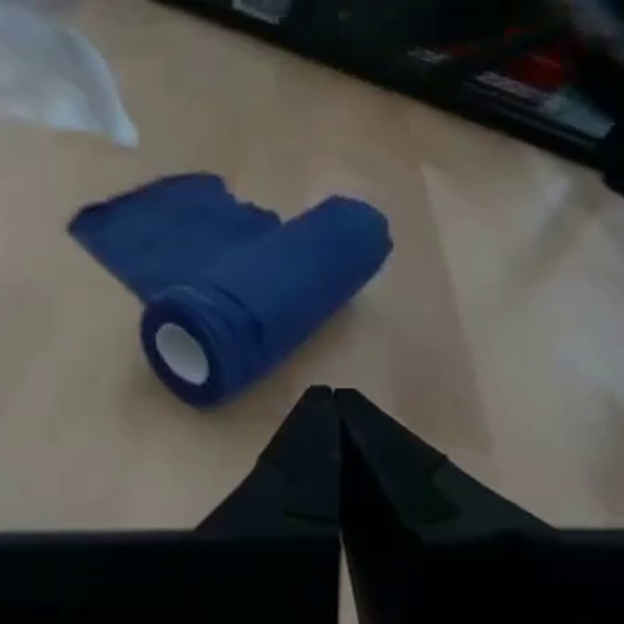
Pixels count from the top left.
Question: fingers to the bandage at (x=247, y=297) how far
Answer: Estimated at 8.2 cm.

